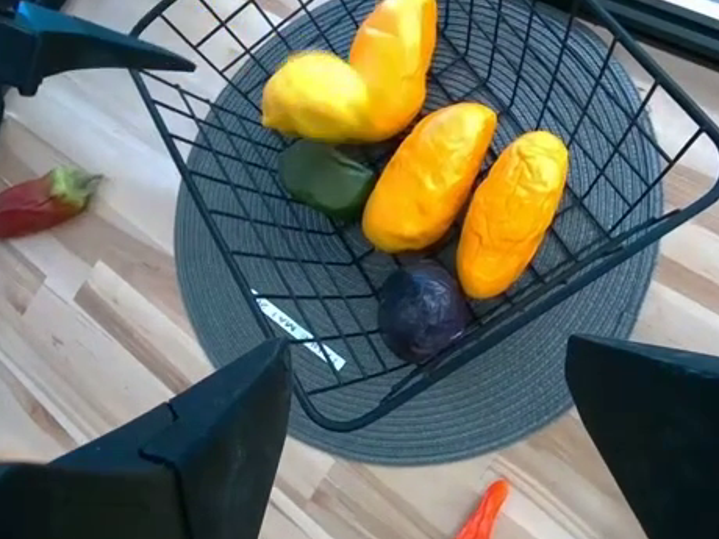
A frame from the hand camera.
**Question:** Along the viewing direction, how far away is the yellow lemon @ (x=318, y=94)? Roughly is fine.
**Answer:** Around 31 centimetres

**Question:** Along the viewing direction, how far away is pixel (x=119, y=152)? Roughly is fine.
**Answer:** Around 48 centimetres

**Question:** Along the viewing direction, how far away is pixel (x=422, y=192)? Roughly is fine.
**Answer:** Around 32 centimetres

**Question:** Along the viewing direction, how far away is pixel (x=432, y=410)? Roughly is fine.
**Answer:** Around 35 centimetres

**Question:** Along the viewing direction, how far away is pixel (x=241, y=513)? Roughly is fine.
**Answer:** Around 8 centimetres

